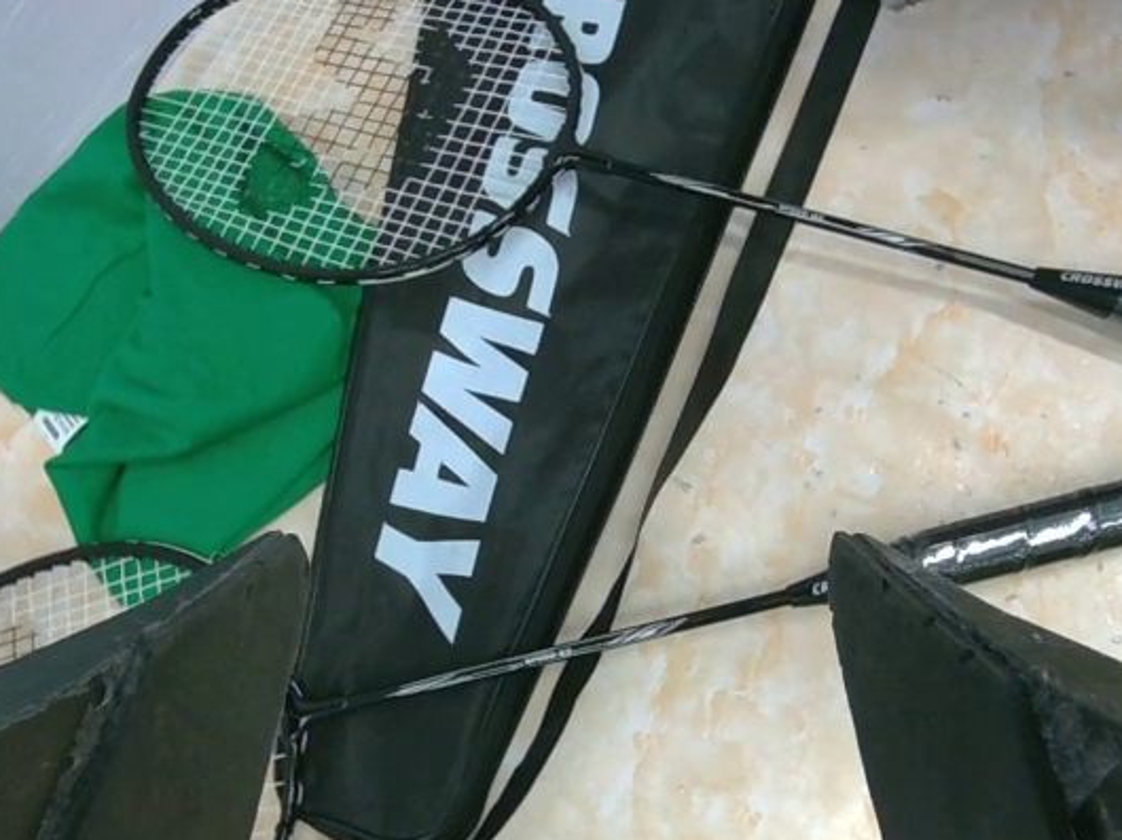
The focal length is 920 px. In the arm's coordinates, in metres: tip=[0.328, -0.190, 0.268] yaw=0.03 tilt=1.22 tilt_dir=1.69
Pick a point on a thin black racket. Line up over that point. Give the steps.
Thin black racket: pixel (358, 92)
Going straight down, the gripper lands at: (708, 683)
Error right in the picture ~ -0.163 m
Error up in the picture ~ 0.300 m
Picture right, in the arm's axes = (cos(yaw), sin(yaw)) = (cos(0.03), sin(0.03)) = (1.000, 0.030)
Picture up, in the arm's axes = (-sin(yaw), cos(yaw)) = (-0.030, 1.000)
Move = error right * picture right + error up * picture up = -0.163 * (1.000, 0.030) + 0.300 * (-0.030, 1.000) = (-0.172, 0.295) m
Target = tip + move = (0.328, -0.190) + (-0.172, 0.295) = (0.156, 0.105) m
Length of the move = sqrt((-0.172)**2 + 0.295**2) = 0.341 m
Lined up before moving (within 0.02 m)? 0.341 >= 0.02, so no
